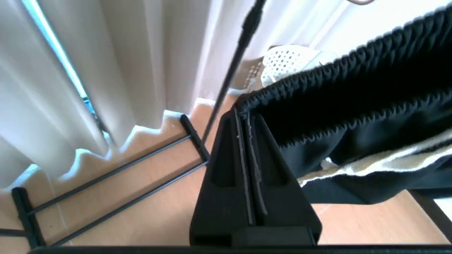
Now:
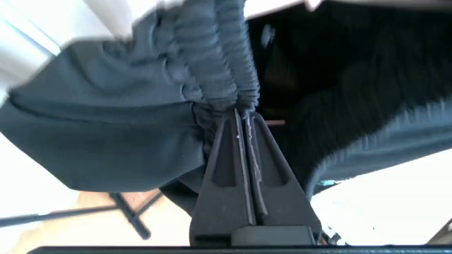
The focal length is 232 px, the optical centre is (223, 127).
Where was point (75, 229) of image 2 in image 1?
out of view
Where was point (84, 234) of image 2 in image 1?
out of view
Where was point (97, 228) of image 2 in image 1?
out of view
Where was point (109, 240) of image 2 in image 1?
out of view
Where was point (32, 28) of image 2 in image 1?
out of view
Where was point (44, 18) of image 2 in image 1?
out of view
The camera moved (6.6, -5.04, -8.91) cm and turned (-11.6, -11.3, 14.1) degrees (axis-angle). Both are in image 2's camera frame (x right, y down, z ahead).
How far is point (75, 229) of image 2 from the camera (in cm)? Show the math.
In image 1: out of view, so can't triangulate
Depth ~ 119.7 cm
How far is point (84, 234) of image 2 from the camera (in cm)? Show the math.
In image 1: out of view, so can't triangulate
Depth ~ 118.6 cm
